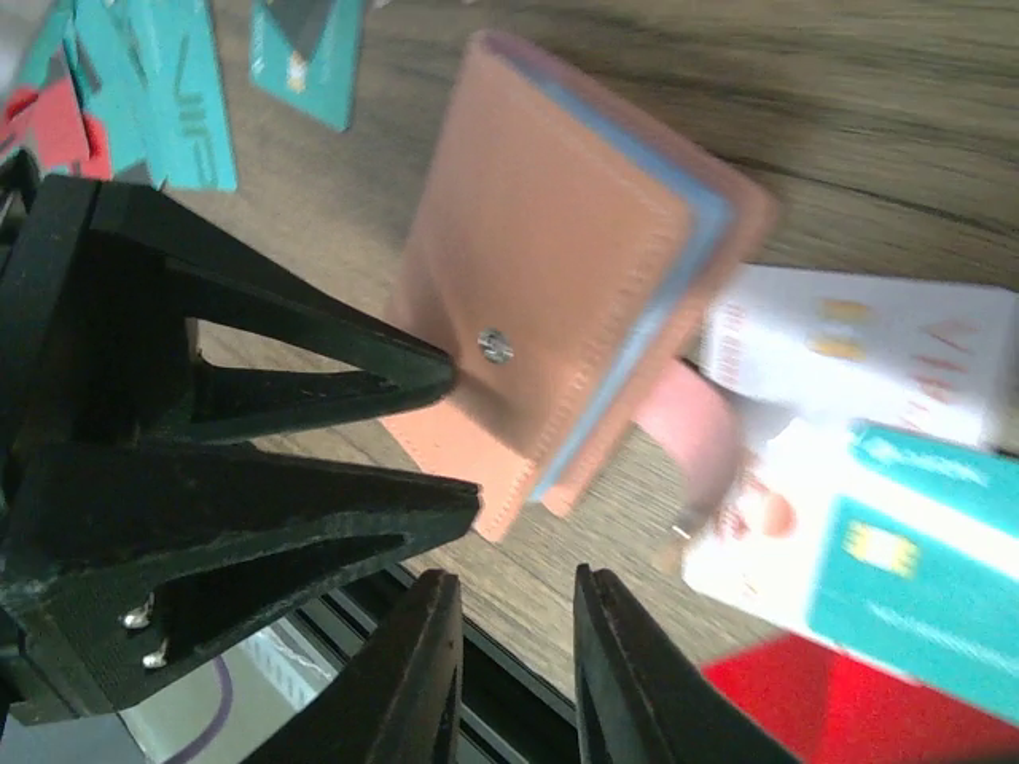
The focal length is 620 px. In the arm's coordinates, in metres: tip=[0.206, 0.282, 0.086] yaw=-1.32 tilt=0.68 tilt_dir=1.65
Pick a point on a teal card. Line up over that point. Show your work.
Teal card: at (306, 40)
Going straight down, the gripper lands at: (702, 452)
Error right in the image ≈ -0.138 m
Error up in the image ≈ 0.102 m
Image right, in the arm's axes = (cos(yaw), sin(yaw)) = (cos(-1.32), sin(-1.32)) = (0.248, -0.969)
Image up, in the arm's axes = (-sin(yaw), cos(yaw)) = (0.969, 0.248)
Move = error right * image right + error up * image up = -0.138 * (0.248, -0.969) + 0.102 * (0.969, 0.248) = (0.065, 0.159) m
Goal = tip + move = (0.206, 0.282) + (0.065, 0.159) = (0.271, 0.441) m
Distance to move = sqrt(0.065^2 + 0.159^2) = 0.172 m
Lined up to begin with (within 0.02 m)? 0.172 >= 0.02, so no
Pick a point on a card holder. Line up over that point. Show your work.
Card holder: at (575, 239)
Going straight down, the gripper lands at: (702, 452)
Error right in the image ≈ -0.018 m
Error up in the image ≈ 0.050 m
Image right, in the arm's axes = (cos(yaw), sin(yaw)) = (cos(-1.32), sin(-1.32)) = (0.248, -0.969)
Image up, in the arm's axes = (-sin(yaw), cos(yaw)) = (0.969, 0.248)
Move = error right * image right + error up * image up = -0.018 * (0.248, -0.969) + 0.050 * (0.969, 0.248) = (0.044, 0.030) m
Goal = tip + move = (0.206, 0.282) + (0.044, 0.030) = (0.250, 0.312) m
Distance to move = sqrt(0.044^2 + 0.030^2) = 0.053 m
Lined up to begin with (within 0.02 m)? 0.053 >= 0.02, so no
